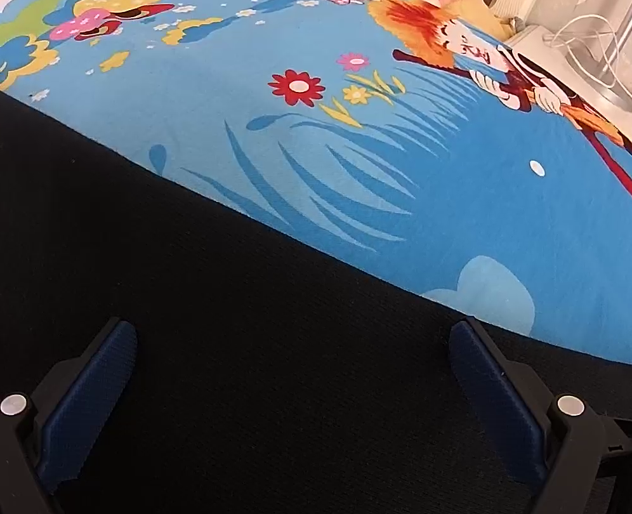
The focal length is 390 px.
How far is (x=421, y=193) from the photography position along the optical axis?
0.176 meters

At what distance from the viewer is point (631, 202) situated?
0.742 feet

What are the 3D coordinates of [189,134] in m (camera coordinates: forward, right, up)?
(0.170, -0.060, 0.057)

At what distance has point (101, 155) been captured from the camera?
0.456 ft

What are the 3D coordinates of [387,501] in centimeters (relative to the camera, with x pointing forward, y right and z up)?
(9.8, 2.2, -7.3)

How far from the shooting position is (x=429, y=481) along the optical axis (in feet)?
0.335

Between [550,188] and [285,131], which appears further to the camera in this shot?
[550,188]

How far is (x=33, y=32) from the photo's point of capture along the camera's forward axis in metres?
0.214

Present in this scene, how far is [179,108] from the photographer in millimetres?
180

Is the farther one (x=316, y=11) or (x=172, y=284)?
(x=316, y=11)

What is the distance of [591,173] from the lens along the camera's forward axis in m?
0.229

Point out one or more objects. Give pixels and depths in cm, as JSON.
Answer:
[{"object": "cartoon sheet", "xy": [357, 177], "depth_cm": 17.3}]

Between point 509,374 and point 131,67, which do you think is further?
point 131,67

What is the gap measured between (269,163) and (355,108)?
68 millimetres

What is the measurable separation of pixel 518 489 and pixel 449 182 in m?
0.143

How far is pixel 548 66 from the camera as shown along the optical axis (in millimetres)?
420

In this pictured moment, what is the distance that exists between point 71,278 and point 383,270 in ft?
0.375

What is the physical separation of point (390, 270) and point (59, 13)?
336 millimetres
